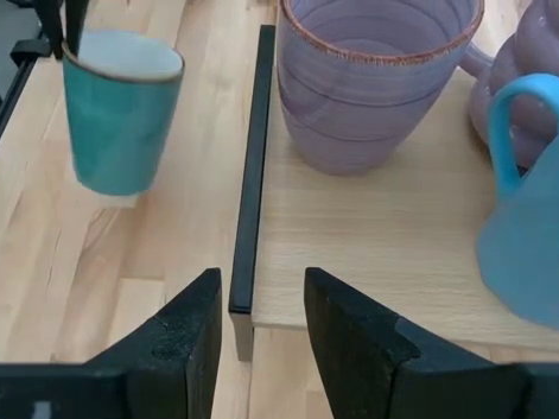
If a robot used the blue mug at (x=554, y=226)'s position as its estimate of where the lilac mug at (x=376, y=71) is, which way would that estimate be off in the image, left or right? -> right
In Hebrew reading order, which of the lilac mug at (x=376, y=71) or the blue mug at (x=554, y=226) would be read last? -> the lilac mug
